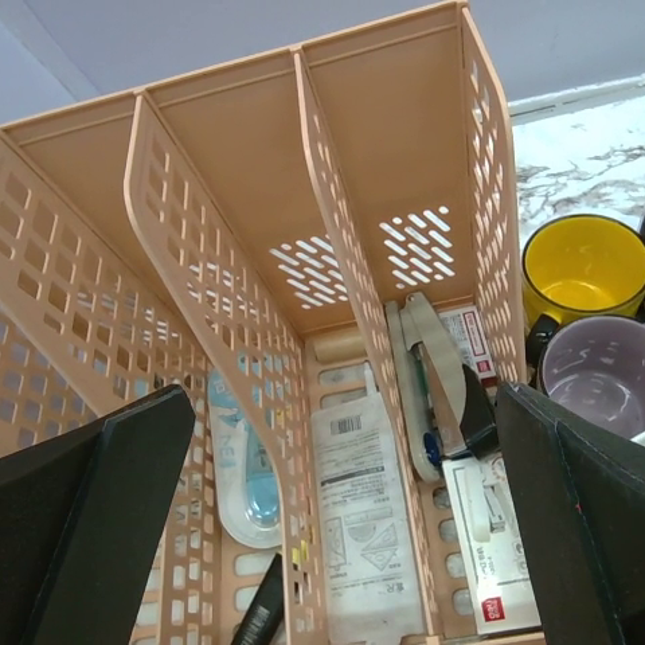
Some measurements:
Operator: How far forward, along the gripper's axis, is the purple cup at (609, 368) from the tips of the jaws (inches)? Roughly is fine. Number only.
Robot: 6
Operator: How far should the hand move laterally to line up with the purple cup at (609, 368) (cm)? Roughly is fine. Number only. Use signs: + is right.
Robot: 19
